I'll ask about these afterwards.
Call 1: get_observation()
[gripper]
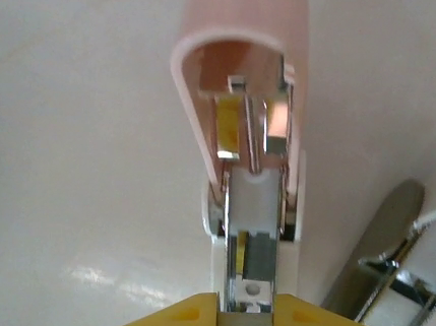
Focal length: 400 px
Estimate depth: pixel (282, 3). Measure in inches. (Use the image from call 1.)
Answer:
2.3
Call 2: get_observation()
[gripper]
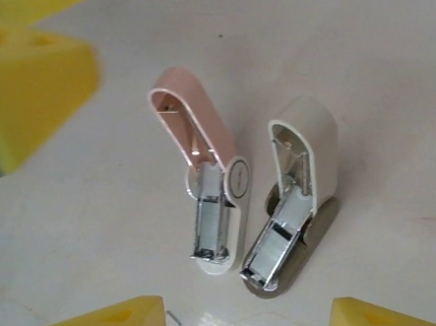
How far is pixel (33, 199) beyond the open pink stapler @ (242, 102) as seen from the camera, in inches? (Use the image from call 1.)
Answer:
2.6
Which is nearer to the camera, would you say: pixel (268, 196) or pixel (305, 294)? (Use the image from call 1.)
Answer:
pixel (268, 196)
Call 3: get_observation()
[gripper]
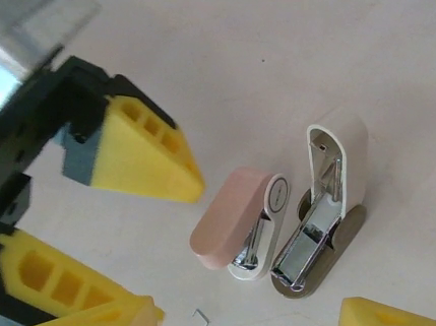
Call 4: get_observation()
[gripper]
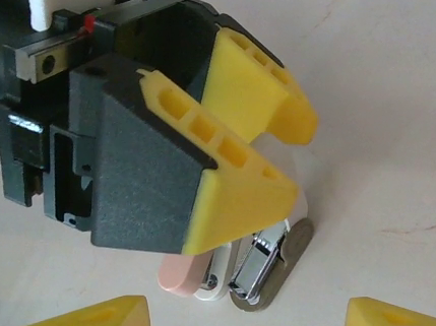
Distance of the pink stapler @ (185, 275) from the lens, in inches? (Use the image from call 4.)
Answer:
8.6
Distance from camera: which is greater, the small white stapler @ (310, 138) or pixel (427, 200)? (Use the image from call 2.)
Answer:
pixel (427, 200)
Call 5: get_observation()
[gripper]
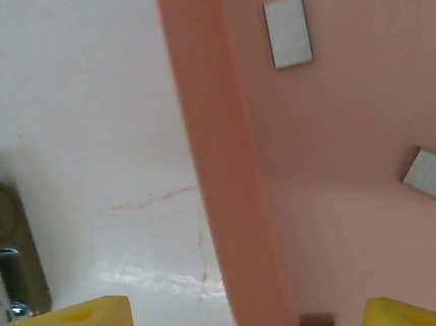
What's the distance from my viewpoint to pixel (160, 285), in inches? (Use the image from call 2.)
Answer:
9.7
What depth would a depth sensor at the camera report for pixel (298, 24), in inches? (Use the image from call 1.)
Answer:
2.3
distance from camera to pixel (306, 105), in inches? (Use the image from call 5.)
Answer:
5.2
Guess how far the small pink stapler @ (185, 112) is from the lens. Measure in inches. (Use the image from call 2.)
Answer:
7.7
